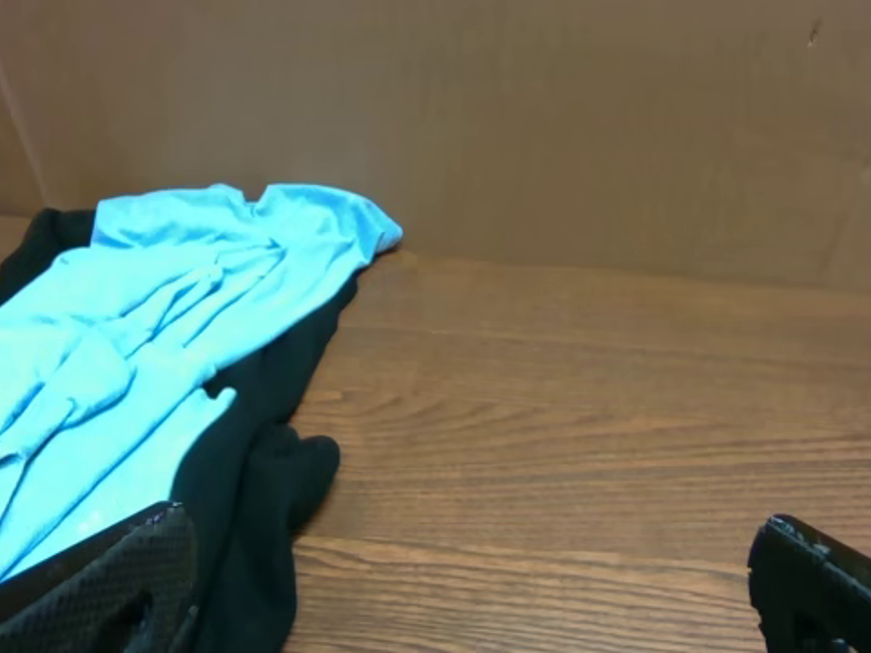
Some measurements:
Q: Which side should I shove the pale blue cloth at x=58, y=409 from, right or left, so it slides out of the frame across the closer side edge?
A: Right
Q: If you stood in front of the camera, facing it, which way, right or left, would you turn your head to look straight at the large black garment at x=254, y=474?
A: Right
